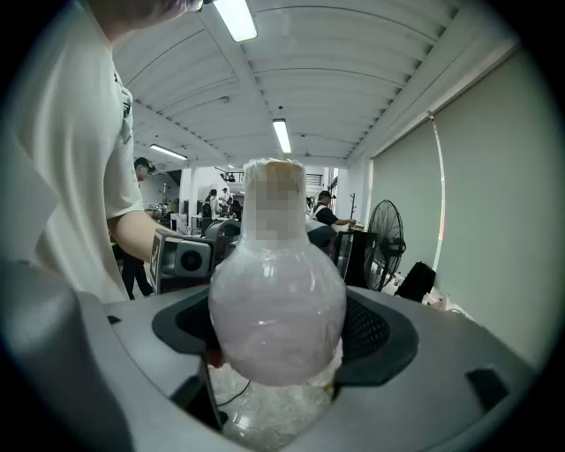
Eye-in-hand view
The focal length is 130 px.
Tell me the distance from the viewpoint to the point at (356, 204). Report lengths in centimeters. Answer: 303.2 centimeters
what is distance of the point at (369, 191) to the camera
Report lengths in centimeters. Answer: 265.5 centimeters
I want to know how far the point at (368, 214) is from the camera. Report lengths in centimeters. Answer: 268.7 centimeters
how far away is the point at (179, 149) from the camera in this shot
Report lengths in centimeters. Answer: 323.6 centimeters
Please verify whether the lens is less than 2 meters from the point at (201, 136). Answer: no
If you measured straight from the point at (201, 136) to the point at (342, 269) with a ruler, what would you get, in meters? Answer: 4.222 meters
